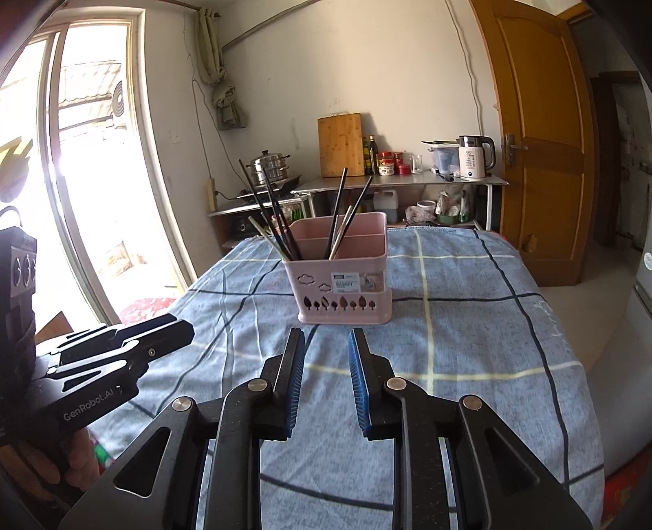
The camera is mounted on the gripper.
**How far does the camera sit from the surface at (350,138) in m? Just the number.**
1.48

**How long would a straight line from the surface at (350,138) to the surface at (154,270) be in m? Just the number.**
2.27

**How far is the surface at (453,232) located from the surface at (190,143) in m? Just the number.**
1.61

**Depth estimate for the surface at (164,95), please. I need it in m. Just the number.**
1.02

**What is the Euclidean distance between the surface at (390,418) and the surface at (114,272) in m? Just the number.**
4.47

